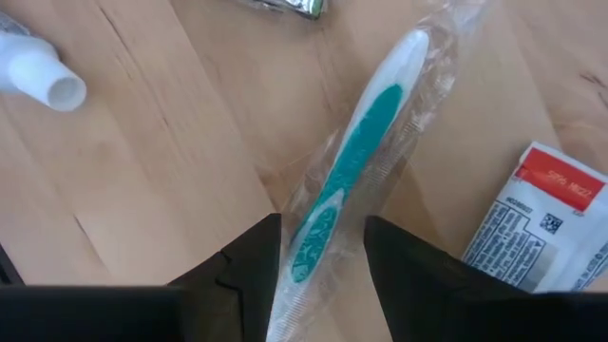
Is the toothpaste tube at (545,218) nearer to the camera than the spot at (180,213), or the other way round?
The toothpaste tube at (545,218) is closer.

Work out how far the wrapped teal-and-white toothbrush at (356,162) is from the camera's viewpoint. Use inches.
The depth is 3.5 in.

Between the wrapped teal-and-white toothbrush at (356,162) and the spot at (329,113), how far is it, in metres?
0.018 m or so.

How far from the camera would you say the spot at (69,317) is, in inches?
It's roughly 1.3 in from the lens.

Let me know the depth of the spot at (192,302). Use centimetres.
Close to 3.8 cm.

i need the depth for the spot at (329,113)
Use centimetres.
The camera is 9.5 cm from the spot at (329,113).

